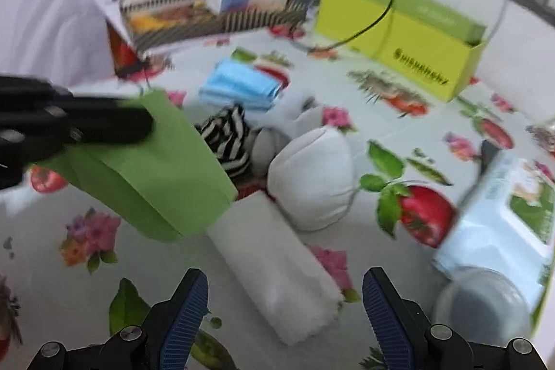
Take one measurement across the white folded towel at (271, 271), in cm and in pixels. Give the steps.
Real size ~ 4.7 cm
Edges: (245, 292), (305, 245)
Apparent size = sqrt((305 - 245)**2 + (292 - 245)**2) = 76 px
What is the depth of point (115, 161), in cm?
12.5
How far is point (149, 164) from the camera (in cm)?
13.5
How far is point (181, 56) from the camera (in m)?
0.37
